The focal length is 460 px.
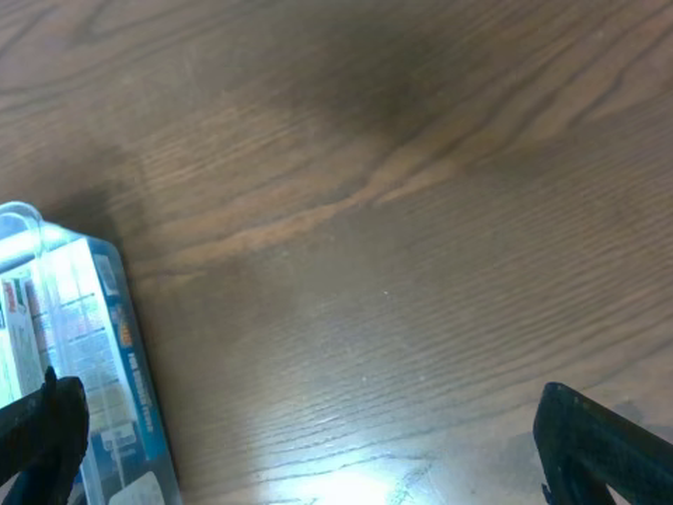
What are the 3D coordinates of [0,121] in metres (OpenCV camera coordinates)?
(-0.304, -0.119, 0.391)

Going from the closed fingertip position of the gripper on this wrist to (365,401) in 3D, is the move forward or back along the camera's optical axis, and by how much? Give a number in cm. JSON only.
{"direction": "forward", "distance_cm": 22.9}

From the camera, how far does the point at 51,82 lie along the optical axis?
38.8cm

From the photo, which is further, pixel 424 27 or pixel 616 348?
pixel 424 27

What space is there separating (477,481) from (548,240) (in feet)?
0.556

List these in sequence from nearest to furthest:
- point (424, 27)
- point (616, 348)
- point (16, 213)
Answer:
point (16, 213) < point (616, 348) < point (424, 27)

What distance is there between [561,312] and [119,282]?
1.059ft

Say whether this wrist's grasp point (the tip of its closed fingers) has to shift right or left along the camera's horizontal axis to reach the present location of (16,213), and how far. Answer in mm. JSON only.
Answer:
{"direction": "left", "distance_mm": 197}

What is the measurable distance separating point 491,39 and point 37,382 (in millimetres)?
412

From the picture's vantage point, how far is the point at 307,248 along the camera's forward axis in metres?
0.341

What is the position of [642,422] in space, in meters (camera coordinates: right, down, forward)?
(0.195, 0.109, 0.300)

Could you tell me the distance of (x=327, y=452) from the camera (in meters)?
0.323

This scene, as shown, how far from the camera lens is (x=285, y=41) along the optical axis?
1.184 ft

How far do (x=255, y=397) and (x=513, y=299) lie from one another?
0.196 m

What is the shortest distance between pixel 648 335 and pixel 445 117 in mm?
199

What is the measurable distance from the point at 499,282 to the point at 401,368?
9.0 cm

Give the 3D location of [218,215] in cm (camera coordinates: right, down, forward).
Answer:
(-9.3, -2.9, 35.3)

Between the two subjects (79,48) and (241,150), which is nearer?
(241,150)

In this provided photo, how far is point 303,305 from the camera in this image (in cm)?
33.7

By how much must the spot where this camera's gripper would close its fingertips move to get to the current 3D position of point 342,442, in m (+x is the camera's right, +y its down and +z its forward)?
(0.010, 0.100, 0.228)

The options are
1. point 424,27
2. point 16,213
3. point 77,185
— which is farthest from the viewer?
point 77,185

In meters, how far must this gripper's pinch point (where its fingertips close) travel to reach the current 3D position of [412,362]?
0.239

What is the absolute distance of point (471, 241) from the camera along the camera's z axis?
12.82 inches

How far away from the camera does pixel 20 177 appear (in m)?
0.382

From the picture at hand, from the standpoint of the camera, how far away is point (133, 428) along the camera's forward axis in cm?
31.1

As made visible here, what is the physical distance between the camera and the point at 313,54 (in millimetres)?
356

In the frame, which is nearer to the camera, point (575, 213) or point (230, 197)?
point (575, 213)
